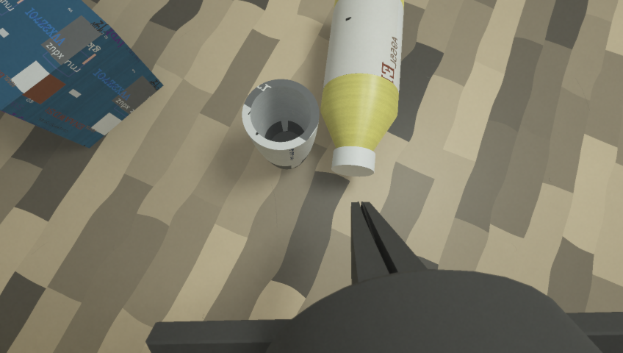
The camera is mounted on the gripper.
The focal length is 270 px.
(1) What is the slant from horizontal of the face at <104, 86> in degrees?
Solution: 90
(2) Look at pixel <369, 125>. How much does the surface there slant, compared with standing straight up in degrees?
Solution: 58
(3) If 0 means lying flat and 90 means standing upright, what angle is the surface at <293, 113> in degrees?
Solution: 85
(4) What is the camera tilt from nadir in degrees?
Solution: 13
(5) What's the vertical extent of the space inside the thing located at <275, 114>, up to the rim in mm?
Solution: 59
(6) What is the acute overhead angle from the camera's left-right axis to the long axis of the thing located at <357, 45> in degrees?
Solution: 83
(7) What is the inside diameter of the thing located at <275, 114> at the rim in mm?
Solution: 36
